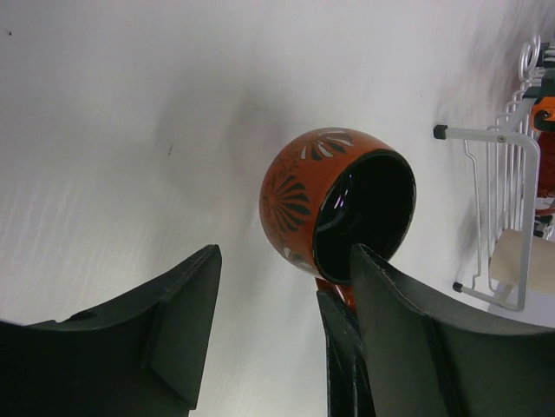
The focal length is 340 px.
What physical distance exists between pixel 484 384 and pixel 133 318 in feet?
0.216

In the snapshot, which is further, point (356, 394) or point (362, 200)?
point (362, 200)

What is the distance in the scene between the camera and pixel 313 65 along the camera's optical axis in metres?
0.245

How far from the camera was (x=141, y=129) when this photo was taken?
186 mm

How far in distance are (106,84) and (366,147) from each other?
0.132m

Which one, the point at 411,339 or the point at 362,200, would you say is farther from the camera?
the point at 362,200

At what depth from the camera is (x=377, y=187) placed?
0.194 metres

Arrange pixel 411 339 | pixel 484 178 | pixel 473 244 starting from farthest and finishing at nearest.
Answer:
1. pixel 473 244
2. pixel 484 178
3. pixel 411 339

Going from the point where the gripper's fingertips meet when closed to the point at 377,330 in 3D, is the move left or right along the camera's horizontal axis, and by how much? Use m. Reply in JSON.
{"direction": "right", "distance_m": 0.028}

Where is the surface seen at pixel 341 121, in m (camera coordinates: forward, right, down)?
(0.279, 0.049, -0.072)

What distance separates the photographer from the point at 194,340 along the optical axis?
4.29 inches

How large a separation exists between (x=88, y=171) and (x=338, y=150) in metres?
0.129

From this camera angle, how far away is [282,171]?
0.166 meters

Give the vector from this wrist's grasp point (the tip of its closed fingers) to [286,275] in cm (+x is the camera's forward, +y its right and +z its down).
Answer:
(14.3, 0.3, 3.8)

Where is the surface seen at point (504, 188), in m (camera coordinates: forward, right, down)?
(0.545, 0.361, -0.033)

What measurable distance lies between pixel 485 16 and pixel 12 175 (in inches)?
17.95

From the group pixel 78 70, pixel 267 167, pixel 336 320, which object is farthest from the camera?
pixel 267 167

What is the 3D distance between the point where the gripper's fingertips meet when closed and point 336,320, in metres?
0.066

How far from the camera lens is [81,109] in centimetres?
16.5

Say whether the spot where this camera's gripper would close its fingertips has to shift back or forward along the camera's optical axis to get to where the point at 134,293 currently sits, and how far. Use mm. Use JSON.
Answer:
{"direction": "back", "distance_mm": 58}

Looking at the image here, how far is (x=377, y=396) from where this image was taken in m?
0.104

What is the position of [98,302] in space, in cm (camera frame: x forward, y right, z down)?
(19.8, -10.8, 5.5)

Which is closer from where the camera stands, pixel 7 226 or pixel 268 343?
pixel 7 226

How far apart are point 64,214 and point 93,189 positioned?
0.73 inches

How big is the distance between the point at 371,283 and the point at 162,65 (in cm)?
15.7

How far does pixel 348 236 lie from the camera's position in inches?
8.11

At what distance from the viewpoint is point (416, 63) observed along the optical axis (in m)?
0.319
